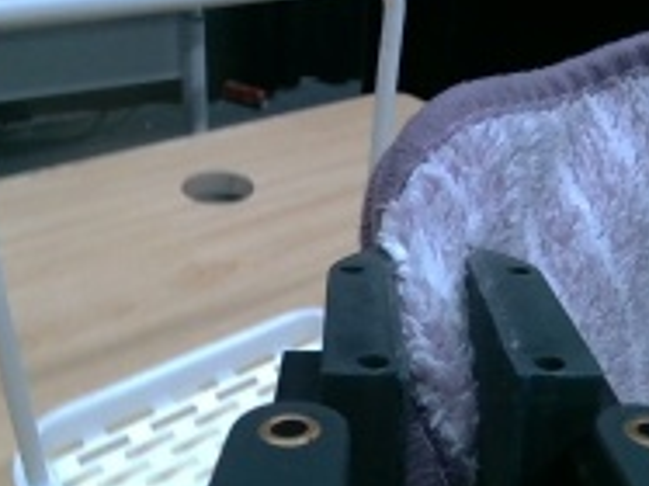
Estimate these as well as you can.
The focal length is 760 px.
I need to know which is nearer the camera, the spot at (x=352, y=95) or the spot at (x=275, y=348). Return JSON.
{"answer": "spot at (x=275, y=348)"}
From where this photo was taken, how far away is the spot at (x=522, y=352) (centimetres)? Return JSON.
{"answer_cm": 7.7}
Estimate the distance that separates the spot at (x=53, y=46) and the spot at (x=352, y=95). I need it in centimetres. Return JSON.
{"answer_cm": 114.1}
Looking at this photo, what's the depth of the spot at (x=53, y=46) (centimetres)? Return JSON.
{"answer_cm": 169.7}
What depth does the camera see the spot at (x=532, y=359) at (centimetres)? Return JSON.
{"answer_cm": 7.6}
